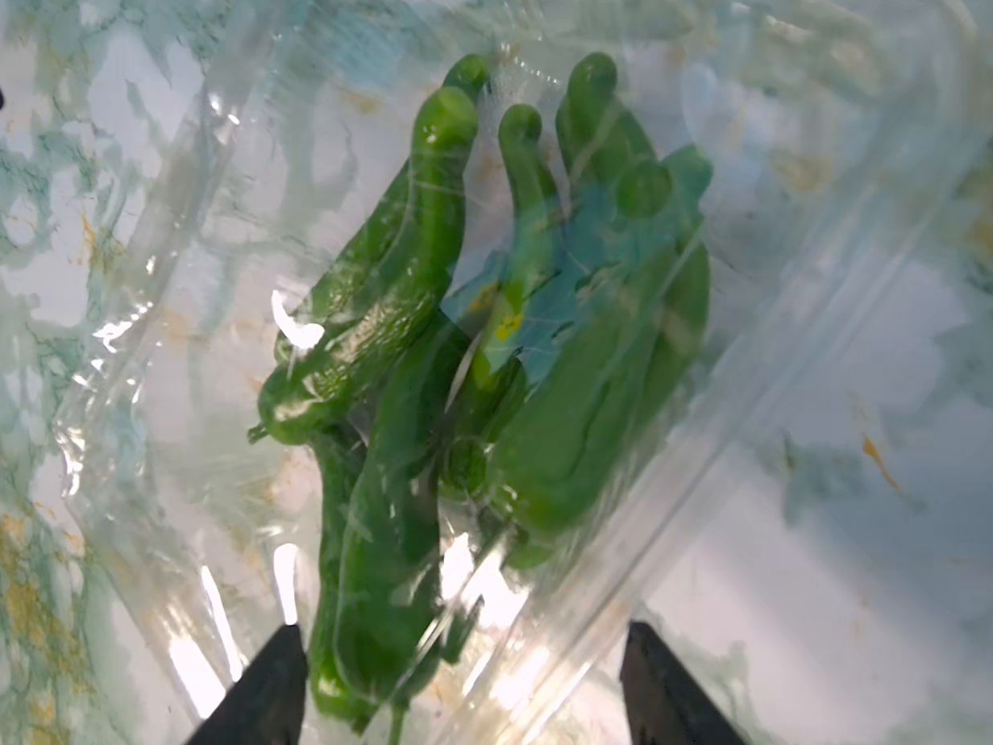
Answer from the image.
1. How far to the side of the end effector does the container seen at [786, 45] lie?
8.0 cm right
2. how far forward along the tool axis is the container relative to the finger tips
about 8.5 cm
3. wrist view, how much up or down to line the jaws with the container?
9.0 cm up
